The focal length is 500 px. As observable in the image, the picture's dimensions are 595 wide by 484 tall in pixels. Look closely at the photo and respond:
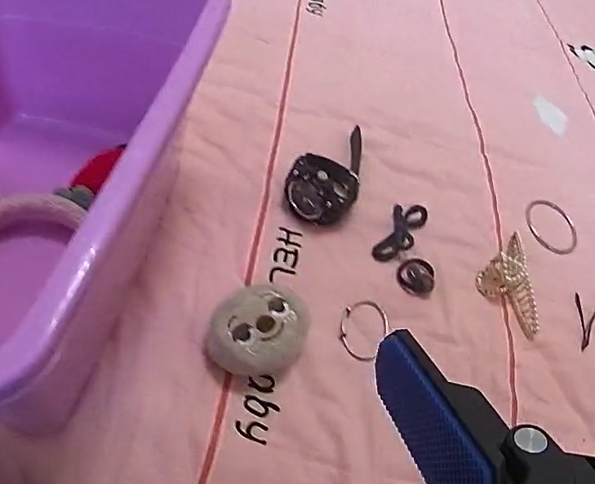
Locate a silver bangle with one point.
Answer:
(552, 225)

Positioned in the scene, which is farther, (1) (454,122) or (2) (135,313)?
(1) (454,122)

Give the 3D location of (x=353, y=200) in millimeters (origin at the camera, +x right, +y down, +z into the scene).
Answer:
(53, -38, 468)

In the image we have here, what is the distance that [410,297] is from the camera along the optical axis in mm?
439

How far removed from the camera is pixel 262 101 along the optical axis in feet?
1.801

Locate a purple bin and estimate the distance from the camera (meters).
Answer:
(176, 105), 0.255 meters

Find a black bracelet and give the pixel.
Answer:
[321, 183]

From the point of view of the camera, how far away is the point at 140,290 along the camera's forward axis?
388mm

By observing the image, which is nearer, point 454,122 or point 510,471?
point 510,471

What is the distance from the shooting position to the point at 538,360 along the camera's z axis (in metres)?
0.421

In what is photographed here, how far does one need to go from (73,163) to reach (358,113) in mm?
324

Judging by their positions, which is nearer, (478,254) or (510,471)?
(510,471)

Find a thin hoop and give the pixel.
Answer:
(361, 327)

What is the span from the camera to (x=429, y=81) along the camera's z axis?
64.1cm

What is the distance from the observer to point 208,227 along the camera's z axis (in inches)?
17.43

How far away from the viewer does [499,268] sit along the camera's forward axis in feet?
1.490

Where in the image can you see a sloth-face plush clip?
[258, 327]

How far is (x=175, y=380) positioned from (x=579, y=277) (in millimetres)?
424

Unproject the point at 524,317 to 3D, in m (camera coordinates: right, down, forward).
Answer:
(0.221, 0.075, 0.446)

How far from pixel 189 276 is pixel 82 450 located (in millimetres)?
168

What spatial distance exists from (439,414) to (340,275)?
0.347 m

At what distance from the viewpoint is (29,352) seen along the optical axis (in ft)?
0.516
